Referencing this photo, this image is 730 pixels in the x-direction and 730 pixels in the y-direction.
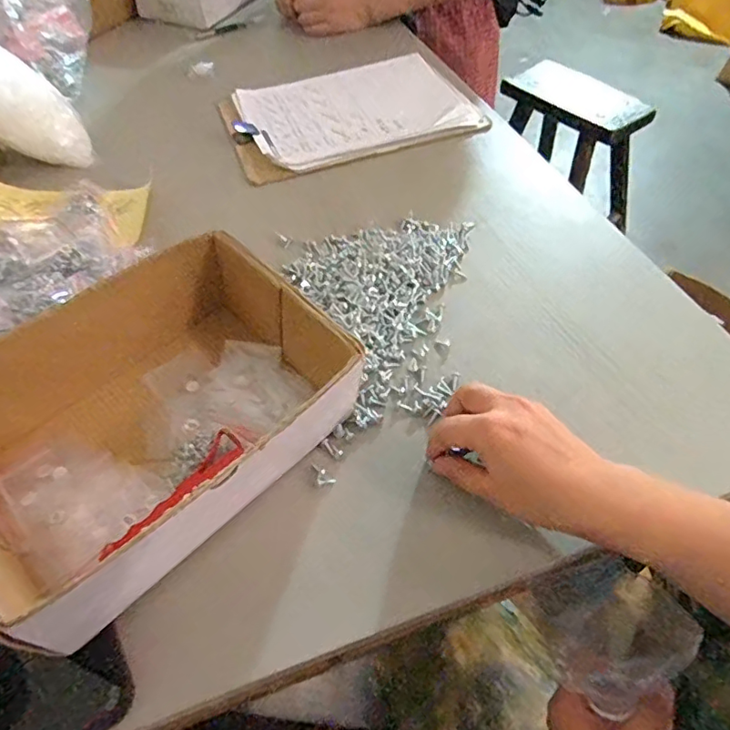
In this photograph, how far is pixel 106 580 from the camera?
0.346 m

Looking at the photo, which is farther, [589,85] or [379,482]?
[589,85]

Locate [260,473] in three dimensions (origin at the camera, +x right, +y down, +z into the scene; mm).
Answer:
(-79, 82, 406)

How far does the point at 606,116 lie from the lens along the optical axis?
1.393 meters

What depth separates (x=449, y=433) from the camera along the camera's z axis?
0.367 m

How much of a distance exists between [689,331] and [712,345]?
0.021 metres

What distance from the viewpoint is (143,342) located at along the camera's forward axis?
0.436m

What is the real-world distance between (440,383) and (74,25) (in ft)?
2.753

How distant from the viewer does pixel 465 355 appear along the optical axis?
475mm

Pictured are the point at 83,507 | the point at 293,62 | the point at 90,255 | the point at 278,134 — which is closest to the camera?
the point at 83,507

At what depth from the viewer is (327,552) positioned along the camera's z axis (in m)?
0.370

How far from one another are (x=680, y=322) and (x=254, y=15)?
0.918 metres

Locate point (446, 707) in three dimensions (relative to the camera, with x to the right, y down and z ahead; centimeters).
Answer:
(7.4, 31.1, 48.8)

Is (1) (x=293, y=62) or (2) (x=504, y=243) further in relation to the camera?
(1) (x=293, y=62)

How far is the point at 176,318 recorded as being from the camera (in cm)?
44.1

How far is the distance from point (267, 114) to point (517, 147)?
346mm

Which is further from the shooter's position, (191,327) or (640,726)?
(191,327)

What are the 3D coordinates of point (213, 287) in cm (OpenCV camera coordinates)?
(-12.4, -6.4, 44.0)

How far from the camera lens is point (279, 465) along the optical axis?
1.340ft

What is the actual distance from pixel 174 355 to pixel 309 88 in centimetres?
52.4

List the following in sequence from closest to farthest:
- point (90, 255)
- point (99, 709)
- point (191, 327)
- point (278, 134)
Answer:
1. point (99, 709)
2. point (191, 327)
3. point (90, 255)
4. point (278, 134)

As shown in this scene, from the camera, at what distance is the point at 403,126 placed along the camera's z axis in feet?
2.342

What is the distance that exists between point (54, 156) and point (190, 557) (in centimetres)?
57.0
